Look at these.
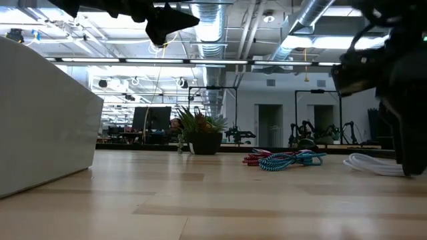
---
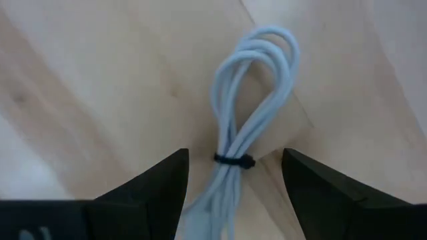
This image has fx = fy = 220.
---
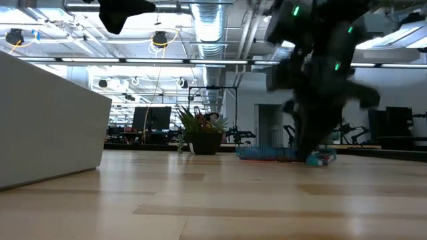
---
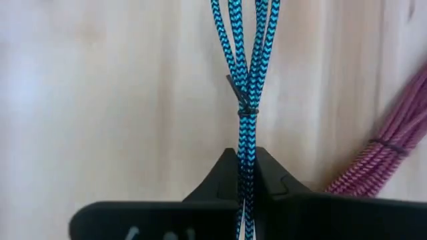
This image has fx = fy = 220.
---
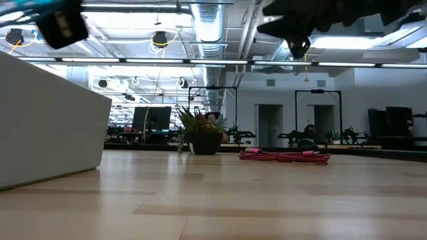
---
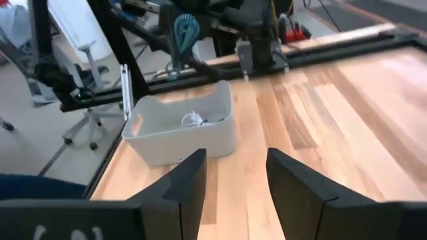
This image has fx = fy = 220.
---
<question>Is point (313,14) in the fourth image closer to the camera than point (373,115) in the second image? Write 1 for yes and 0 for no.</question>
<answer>0</answer>
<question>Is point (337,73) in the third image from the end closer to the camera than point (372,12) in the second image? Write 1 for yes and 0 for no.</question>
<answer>0</answer>
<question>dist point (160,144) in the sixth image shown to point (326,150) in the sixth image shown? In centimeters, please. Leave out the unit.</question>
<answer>28.1</answer>
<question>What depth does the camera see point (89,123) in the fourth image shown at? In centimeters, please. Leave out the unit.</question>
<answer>12.5</answer>
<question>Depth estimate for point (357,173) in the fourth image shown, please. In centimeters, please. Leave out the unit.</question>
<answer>11.8</answer>
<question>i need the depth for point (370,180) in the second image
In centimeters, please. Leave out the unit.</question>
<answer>11.3</answer>
